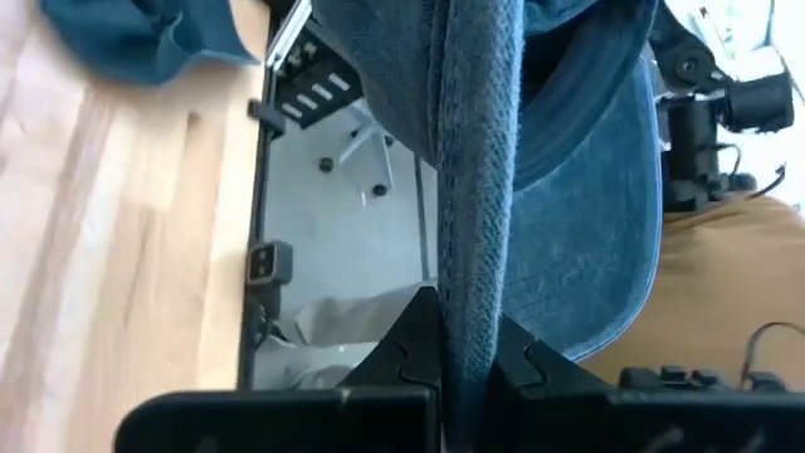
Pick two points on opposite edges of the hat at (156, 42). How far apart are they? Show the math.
True size: about 20.5 cm
Edge pixels: (64, 42), (240, 42)
Apparent size = 240 - 64 = 176 px
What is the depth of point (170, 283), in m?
0.40
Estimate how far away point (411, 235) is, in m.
2.39
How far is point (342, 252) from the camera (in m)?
1.86
